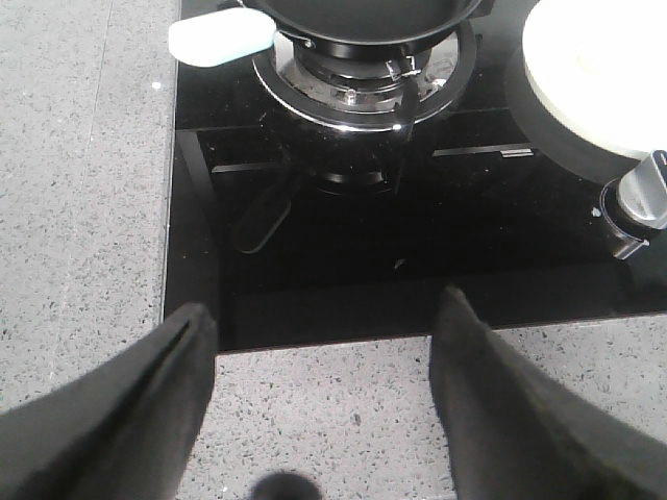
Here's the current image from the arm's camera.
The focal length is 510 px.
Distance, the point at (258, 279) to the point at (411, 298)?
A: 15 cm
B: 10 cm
B
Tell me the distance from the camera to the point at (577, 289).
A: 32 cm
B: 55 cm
A
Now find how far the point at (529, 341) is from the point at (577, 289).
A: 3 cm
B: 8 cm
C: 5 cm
C
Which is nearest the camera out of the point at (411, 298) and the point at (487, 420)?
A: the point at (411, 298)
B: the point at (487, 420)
B
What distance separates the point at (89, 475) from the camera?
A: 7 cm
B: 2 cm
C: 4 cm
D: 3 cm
A
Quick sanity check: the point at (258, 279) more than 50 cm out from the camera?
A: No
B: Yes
A
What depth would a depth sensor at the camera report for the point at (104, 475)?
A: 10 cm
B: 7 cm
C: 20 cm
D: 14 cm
B
